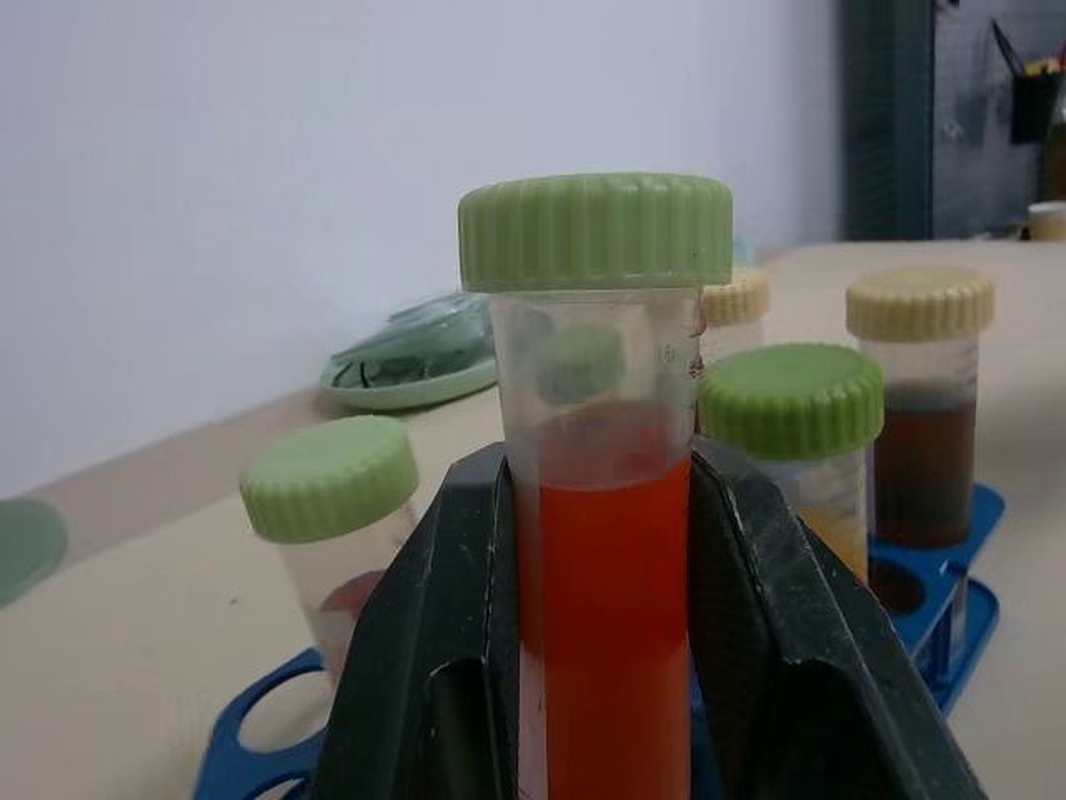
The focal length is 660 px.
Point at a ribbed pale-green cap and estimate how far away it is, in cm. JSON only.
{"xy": [627, 229], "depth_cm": 6.7}
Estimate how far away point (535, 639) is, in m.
0.086
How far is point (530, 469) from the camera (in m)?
0.082
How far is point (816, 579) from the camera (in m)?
0.065
